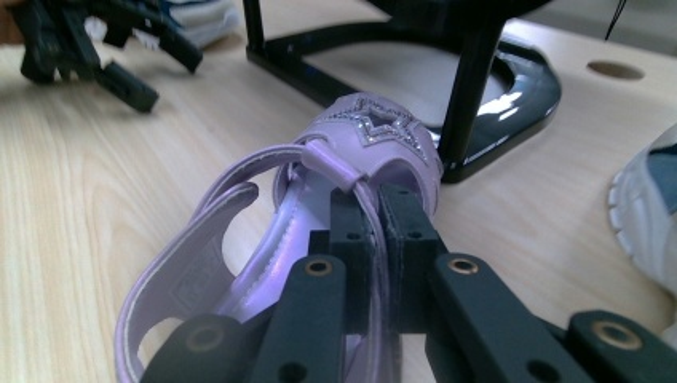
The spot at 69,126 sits 262 mm from the camera.
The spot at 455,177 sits 207 mm from the camera.
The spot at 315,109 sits 281 mm from the camera.
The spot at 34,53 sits 236 mm from the camera.
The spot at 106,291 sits 155 mm from the camera.
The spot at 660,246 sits 156 mm from the camera.
